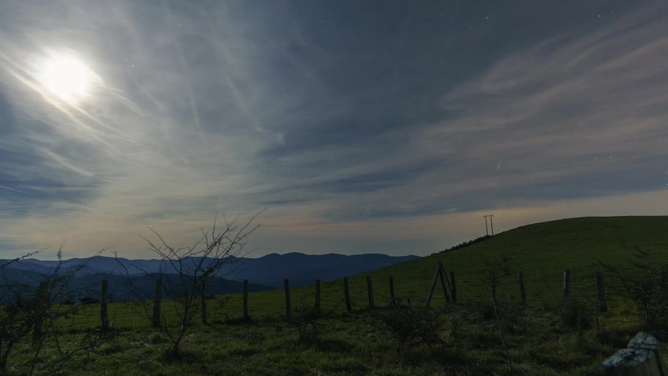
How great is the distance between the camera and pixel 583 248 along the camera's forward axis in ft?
156

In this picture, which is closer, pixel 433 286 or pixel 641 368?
pixel 641 368

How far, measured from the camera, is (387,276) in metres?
44.9

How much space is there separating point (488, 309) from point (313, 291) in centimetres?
2255

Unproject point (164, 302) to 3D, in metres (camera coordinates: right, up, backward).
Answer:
(-15.34, -10.38, -29.40)

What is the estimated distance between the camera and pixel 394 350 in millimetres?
9943

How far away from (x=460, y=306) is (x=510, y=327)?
23.7 ft

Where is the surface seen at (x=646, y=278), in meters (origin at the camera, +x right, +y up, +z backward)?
(9.19, -2.69, -9.60)

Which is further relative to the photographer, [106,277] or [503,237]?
[503,237]

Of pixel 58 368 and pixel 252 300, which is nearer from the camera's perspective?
pixel 58 368

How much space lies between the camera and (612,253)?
4201cm

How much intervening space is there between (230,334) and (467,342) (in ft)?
31.7

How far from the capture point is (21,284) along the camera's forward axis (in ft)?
27.0

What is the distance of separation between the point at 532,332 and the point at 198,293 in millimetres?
12396

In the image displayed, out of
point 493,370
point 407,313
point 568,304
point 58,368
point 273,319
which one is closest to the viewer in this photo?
point 58,368

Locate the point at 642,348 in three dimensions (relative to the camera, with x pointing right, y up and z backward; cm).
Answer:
(222, -115, -234)

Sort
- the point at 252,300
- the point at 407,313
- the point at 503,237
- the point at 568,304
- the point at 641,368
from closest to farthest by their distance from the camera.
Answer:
1. the point at 641,368
2. the point at 407,313
3. the point at 568,304
4. the point at 252,300
5. the point at 503,237

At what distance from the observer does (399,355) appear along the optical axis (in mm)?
9491

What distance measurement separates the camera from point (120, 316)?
2098 centimetres

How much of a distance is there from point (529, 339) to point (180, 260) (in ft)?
39.9

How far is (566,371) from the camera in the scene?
24.9ft

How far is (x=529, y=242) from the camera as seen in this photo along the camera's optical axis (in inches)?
2271

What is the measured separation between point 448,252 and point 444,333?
57771 mm
